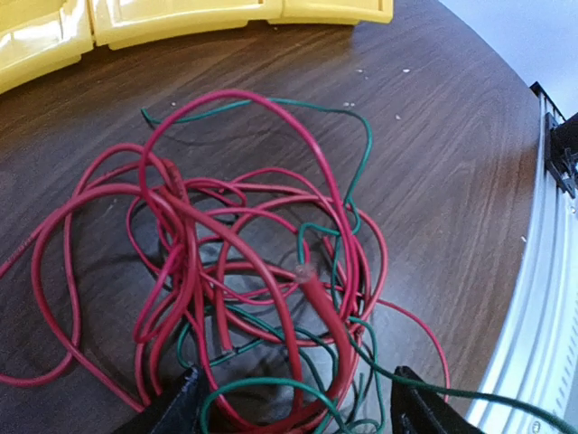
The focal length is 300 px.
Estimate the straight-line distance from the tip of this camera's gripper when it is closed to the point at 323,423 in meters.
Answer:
0.03

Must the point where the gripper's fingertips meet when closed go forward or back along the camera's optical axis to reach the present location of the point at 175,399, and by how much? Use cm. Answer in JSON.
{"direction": "back", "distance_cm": 2.4}

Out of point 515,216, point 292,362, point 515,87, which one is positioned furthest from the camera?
point 515,87

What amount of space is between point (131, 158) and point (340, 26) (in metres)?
0.22

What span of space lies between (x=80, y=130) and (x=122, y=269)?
0.08 metres

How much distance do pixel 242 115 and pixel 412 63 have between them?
0.20m

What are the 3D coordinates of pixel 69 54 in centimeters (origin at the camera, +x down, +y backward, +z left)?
(-8.9, -11.1, 11.8)

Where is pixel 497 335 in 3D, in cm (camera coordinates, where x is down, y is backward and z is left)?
(7.3, -16.3, -13.3)

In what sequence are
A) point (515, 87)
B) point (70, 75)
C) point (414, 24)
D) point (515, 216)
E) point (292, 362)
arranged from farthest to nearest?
1. point (515, 87)
2. point (414, 24)
3. point (515, 216)
4. point (70, 75)
5. point (292, 362)

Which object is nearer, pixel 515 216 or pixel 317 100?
pixel 317 100

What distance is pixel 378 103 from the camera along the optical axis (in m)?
0.21

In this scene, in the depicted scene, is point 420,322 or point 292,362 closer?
point 292,362

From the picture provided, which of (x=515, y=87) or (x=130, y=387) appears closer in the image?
(x=130, y=387)

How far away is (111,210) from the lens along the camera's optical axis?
119 mm

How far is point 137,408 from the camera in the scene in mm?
91

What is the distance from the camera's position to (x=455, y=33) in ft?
1.18

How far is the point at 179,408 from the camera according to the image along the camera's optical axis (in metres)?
0.07

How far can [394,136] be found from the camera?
19.7 cm

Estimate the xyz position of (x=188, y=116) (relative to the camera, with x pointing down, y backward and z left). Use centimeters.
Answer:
(-5.9, -15.1, 5.9)

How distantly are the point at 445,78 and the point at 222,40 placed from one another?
22.7 centimetres

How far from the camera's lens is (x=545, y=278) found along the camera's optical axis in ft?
0.67

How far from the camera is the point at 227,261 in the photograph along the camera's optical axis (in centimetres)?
12.9

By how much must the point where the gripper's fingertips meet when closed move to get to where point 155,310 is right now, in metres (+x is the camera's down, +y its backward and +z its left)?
(-0.020, -0.015, 0.056)

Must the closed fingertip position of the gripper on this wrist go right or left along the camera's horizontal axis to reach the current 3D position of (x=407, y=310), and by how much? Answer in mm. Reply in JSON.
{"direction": "right", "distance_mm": 57}

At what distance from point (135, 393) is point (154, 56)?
187 mm

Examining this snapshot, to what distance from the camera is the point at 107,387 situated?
92mm

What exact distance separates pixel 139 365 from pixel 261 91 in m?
0.16
